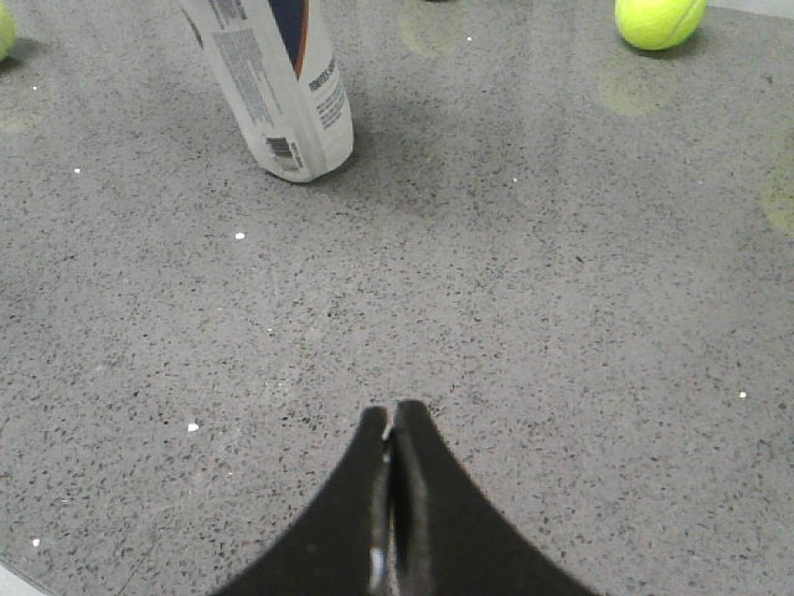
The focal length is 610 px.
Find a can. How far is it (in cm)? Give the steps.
Position in the image: (279, 86)
Endpoints: (226, 100), (331, 49)
Size in pixels = √((331 - 226)² + (100 - 49)²) = 117 px
True size ≈ 7.3 cm
Depth = focal length · true size / size in pixels = 610 · 7.3 / 117 = 38.1 cm
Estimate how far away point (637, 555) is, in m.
0.26
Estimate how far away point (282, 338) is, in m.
0.34
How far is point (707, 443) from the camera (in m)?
0.29
